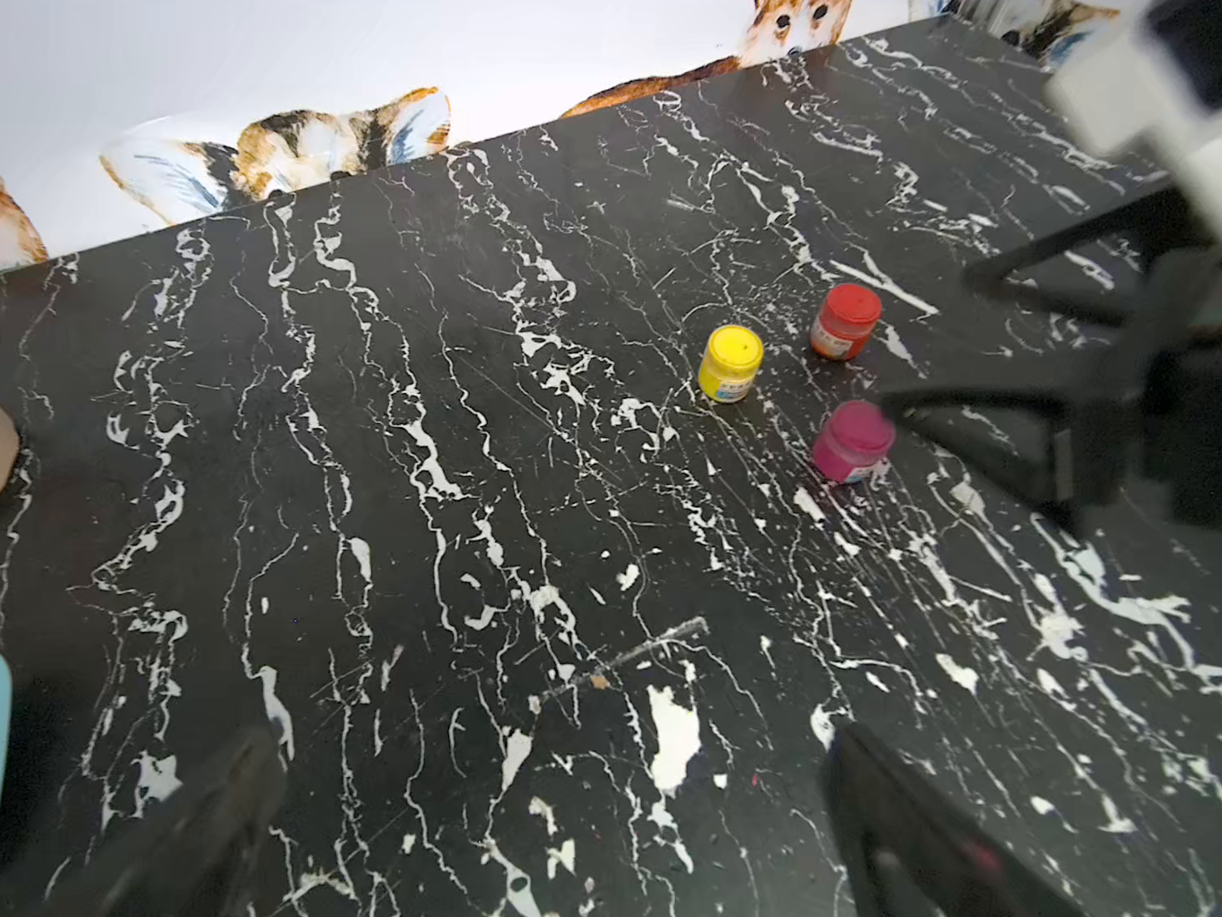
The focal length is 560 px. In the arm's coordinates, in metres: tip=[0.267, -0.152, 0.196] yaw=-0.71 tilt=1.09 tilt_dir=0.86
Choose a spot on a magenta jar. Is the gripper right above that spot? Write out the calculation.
Magenta jar: at (846, 456)
Where the gripper would land: (562, 820)
Gap right in the picture: about 0.156 m
Gap up in the picture: about 0.153 m
Picture right, in the arm's axes = (cos(yaw), sin(yaw)) = (cos(-0.71), sin(-0.71)) = (0.758, -0.652)
Picture up, in the arm's axes = (-sin(yaw), cos(yaw)) = (0.652, 0.758)
Move = gap right * picture right + gap up * picture up = 0.156 * (0.758, -0.652) + 0.153 * (0.652, 0.758) = (0.218, 0.014) m
New position = tip + move = (0.267, -0.152) + (0.218, 0.014) = (0.485, -0.138) m
Length of the move = sqrt(0.218^2 + 0.014^2) = 0.218 m
Lined up (within 0.02 m)? 0.218 >= 0.02, so no
